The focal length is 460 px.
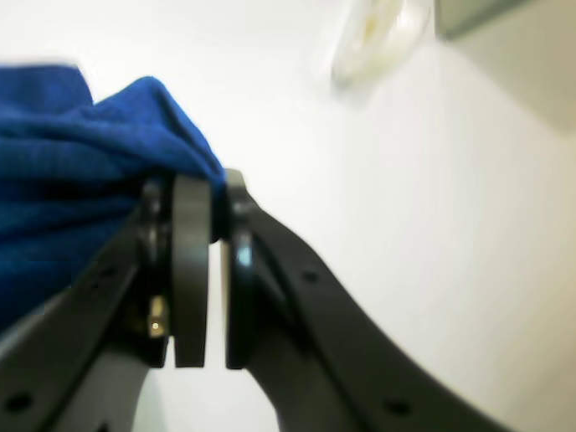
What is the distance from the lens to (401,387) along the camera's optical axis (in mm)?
62

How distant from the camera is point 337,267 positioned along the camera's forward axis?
371mm

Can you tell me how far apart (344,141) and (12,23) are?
25.1 centimetres

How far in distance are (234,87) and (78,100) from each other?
113 millimetres

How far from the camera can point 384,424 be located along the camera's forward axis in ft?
0.182

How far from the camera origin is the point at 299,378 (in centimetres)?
7.4

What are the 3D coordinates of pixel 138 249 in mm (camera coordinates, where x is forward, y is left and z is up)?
(89, 30, -7)

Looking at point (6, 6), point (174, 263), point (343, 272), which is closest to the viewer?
point (174, 263)

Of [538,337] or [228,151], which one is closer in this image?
[228,151]

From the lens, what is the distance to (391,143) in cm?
40.3

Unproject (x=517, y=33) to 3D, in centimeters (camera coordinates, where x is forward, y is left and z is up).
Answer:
(48.0, -20.8, 16.8)

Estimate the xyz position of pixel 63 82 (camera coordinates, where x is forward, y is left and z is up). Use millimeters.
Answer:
(280, 145, 87)

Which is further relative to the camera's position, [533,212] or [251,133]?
[533,212]

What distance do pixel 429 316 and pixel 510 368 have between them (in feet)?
0.335

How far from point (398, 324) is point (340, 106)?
0.598 feet

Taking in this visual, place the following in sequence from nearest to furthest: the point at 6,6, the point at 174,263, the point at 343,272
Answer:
the point at 174,263 < the point at 6,6 < the point at 343,272

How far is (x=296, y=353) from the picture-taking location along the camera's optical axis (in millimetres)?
74

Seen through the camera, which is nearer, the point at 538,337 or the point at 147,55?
the point at 147,55

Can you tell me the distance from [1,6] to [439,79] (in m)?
0.347

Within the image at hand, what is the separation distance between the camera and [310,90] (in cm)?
37.1

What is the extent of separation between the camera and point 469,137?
0.442m

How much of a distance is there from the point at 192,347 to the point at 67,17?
279mm

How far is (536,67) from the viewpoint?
48.8 centimetres
